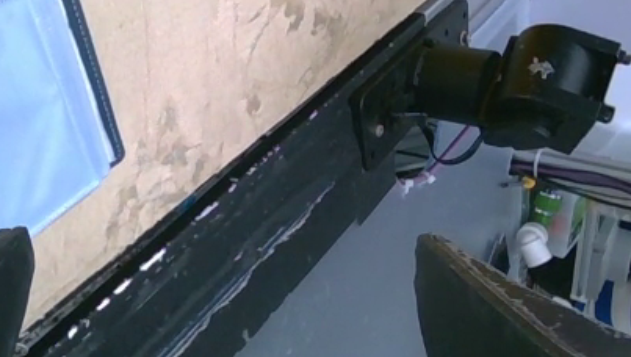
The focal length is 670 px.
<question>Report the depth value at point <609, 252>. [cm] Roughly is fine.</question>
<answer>Roughly 146 centimetres.</answer>
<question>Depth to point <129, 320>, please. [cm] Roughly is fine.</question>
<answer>35 centimetres, roughly.</answer>
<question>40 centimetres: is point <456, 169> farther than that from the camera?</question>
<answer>yes</answer>
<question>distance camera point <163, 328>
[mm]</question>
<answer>Estimated at 377 millimetres.</answer>
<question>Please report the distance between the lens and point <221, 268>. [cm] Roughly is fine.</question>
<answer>Point <221, 268> sits about 41 centimetres away.</answer>
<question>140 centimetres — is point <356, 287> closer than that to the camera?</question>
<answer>yes</answer>
